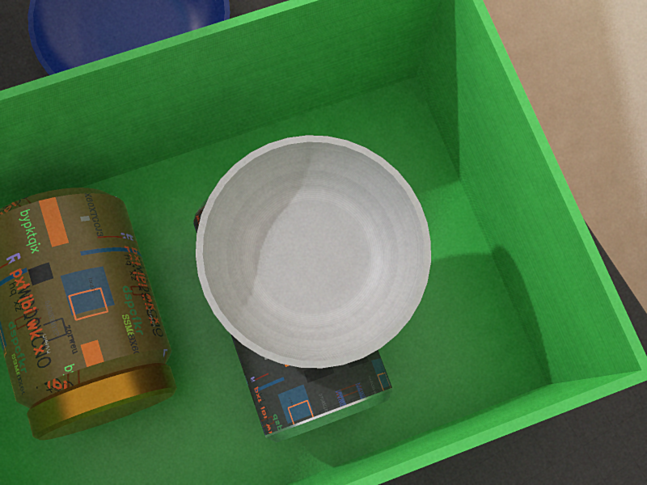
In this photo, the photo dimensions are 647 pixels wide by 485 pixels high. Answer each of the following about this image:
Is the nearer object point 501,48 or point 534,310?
point 501,48

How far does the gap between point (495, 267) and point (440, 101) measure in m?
0.097

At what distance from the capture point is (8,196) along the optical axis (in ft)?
1.309

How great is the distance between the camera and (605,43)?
0.548 metres

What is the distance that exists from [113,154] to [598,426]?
298mm

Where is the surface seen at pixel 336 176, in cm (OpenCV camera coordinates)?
(0.6, -3.0, 34.3)

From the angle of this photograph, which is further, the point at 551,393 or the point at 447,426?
the point at 447,426

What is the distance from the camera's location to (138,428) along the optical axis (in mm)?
392

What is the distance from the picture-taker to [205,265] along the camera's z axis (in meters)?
0.318

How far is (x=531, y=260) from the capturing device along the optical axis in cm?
36.2

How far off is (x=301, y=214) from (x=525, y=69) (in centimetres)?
40.6

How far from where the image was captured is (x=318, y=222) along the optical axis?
34.6 cm

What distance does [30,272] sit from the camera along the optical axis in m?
0.336

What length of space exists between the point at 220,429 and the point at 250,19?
209mm

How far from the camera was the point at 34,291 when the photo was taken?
33.4cm

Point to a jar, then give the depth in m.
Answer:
(78, 313), 0.332 m

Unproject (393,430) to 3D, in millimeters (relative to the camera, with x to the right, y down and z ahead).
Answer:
(37, 100, 395)

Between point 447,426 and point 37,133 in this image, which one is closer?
point 37,133
